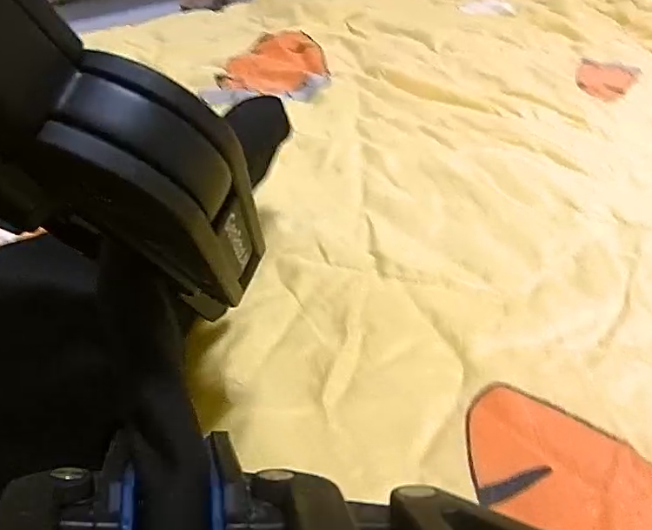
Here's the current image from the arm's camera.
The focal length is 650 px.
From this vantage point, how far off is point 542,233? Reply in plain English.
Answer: About 29.7 centimeters from the camera.
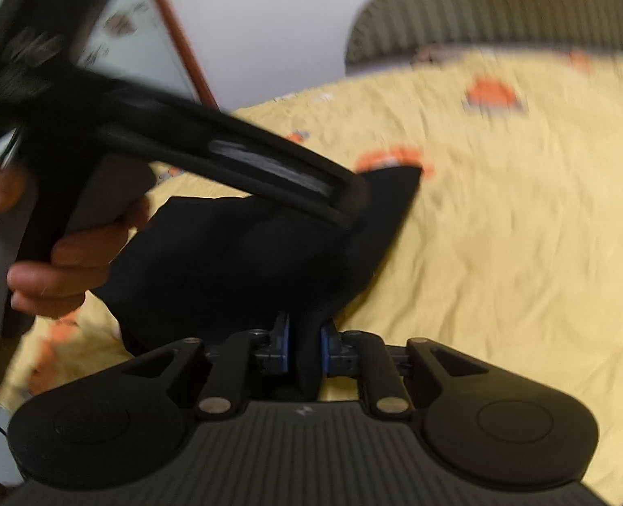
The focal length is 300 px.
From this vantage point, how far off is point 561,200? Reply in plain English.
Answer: About 17.9 centimeters from the camera.
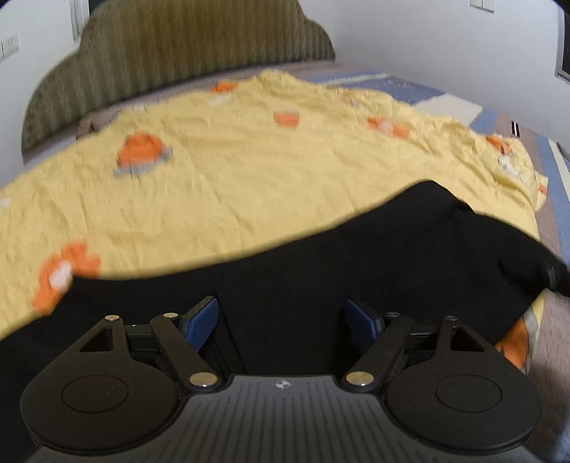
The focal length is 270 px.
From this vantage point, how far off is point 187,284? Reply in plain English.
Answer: About 17.7 centimeters from the camera.
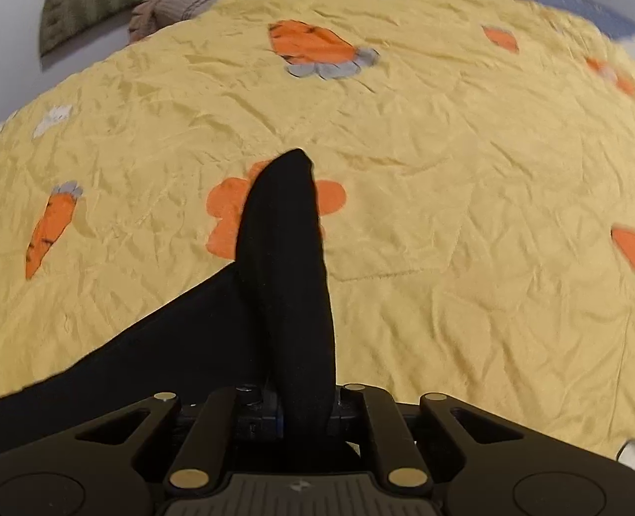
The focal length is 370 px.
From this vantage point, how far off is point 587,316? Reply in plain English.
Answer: About 18.7 centimeters from the camera.
